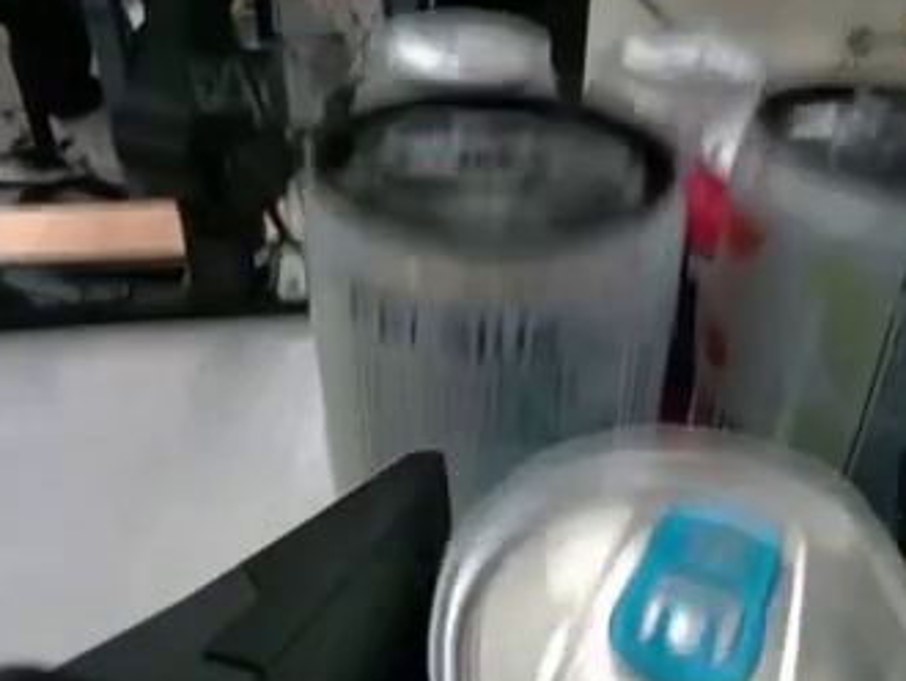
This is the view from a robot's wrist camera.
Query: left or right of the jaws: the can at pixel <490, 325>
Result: I'm going with left.
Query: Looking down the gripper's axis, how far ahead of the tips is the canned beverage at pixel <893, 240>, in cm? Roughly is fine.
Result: 3 cm forward.
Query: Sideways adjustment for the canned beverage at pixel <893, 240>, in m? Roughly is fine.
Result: Probably 0.03 m to the right.
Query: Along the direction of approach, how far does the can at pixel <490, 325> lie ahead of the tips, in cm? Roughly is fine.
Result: Roughly 2 cm ahead of the tips.
